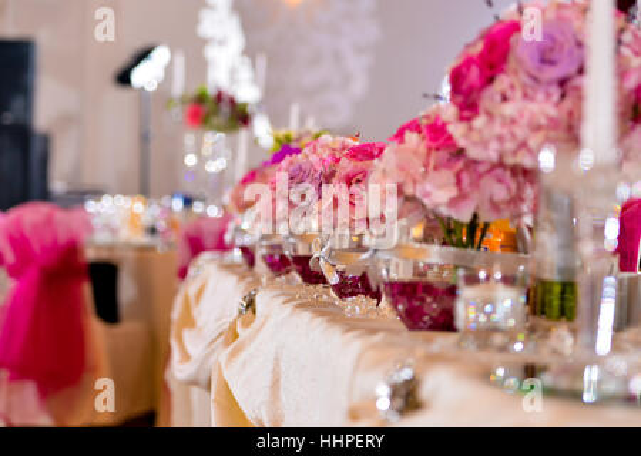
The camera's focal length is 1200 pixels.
Query: What's the biggest dimension of the candlestick holder at pixel (x=594, y=292)? Measure in m. Just the number.
Result: 0.24
